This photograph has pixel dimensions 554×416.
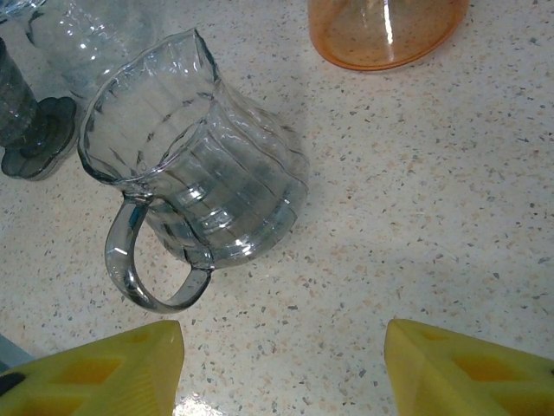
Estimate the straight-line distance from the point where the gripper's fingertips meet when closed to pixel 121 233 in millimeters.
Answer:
85

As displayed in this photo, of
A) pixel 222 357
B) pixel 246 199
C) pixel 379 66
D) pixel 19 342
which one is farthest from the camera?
pixel 19 342

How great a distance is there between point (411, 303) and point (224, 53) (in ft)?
0.825

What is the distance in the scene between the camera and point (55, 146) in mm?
322

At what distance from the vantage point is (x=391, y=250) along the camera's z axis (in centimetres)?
18.3

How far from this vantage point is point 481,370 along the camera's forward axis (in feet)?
0.231

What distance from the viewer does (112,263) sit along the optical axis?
0.140 m

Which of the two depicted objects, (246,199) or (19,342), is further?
(19,342)

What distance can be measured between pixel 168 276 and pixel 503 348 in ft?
0.653

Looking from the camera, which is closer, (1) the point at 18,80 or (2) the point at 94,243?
(2) the point at 94,243

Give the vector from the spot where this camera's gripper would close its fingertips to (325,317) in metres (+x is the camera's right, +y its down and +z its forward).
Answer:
(0.024, 0.022, 0.089)

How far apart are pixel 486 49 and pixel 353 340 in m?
0.192

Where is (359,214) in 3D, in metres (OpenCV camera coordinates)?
(0.047, 0.002, 0.197)

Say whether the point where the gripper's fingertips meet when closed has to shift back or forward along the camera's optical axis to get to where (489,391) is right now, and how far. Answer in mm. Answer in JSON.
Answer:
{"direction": "back", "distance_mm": 36}

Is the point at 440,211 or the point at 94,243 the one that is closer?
the point at 440,211

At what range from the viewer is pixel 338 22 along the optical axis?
258 millimetres

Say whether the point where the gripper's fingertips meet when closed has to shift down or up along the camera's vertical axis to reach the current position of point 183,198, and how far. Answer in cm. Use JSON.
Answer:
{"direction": "up", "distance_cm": 4.0}

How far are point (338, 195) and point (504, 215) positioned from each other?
0.086m

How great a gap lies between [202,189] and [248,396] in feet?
0.373

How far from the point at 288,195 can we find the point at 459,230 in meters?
0.091

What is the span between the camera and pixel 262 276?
0.204 m

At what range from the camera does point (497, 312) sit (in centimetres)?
15.5

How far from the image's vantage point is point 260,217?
17.9cm

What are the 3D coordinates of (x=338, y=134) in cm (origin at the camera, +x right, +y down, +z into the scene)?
(4.0, -5.0, 22.2)

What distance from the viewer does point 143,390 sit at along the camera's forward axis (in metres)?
0.069

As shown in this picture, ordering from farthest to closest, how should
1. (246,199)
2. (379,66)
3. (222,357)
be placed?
(379,66)
(222,357)
(246,199)

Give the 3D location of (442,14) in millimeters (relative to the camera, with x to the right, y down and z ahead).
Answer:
(110, -132, 225)
